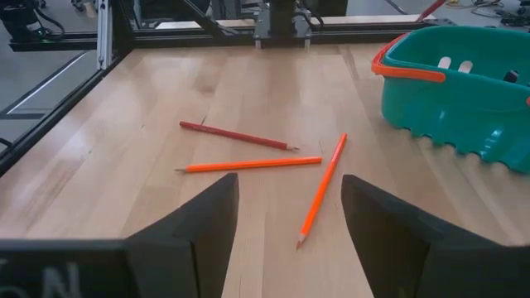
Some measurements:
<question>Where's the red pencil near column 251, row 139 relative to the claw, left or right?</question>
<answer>left</answer>
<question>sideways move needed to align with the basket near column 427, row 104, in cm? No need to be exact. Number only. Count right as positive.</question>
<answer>17</answer>
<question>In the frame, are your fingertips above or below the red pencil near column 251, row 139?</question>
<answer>below</answer>
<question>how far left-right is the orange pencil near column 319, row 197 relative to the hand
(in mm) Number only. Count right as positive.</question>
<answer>45</answer>
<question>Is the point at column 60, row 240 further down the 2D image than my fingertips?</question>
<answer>yes</answer>
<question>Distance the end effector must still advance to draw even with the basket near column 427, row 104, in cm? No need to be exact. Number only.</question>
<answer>21</answer>
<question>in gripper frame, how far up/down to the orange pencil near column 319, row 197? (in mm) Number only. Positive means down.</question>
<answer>91</answer>
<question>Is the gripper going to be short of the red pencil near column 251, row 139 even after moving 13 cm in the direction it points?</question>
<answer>yes</answer>
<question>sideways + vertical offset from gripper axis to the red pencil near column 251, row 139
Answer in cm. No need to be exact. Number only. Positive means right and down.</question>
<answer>(-3, 6)</answer>
